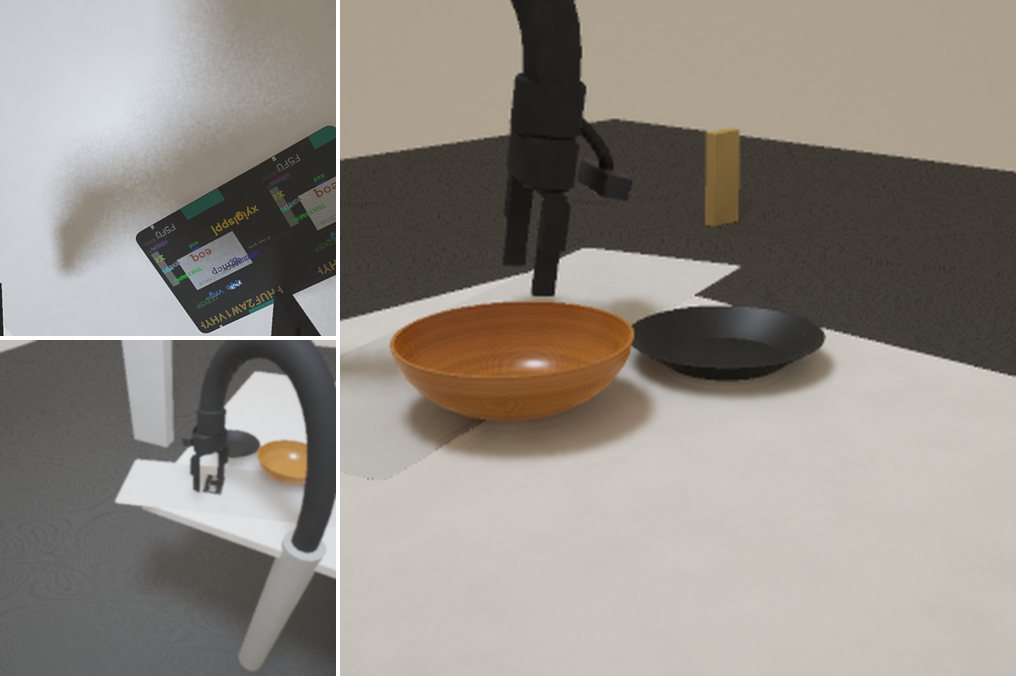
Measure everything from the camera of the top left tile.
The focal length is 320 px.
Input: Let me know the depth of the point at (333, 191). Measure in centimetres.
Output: 11.5 cm
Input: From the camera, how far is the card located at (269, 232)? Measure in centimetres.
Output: 12.2 cm
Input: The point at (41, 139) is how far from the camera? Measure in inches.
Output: 4.9 in
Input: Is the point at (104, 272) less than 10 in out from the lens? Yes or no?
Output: yes
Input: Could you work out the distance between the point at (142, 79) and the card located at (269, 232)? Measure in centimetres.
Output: 7.4 cm
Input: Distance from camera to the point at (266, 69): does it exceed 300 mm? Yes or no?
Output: no
